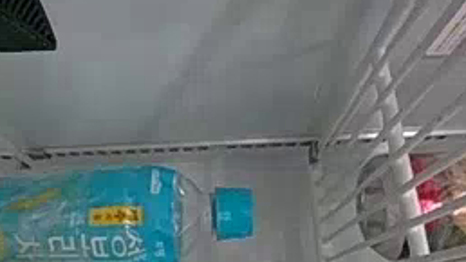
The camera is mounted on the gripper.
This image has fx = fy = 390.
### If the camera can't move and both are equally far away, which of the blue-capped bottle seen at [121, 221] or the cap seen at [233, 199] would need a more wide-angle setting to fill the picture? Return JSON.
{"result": "the blue-capped bottle"}

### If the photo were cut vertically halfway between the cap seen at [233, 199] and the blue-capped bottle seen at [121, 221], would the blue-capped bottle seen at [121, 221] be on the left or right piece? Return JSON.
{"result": "left"}

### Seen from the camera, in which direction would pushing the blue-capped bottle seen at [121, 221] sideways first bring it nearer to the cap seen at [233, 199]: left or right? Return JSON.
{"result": "right"}

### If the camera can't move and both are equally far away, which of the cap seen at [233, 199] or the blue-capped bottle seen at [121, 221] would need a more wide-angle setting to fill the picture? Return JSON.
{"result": "the blue-capped bottle"}

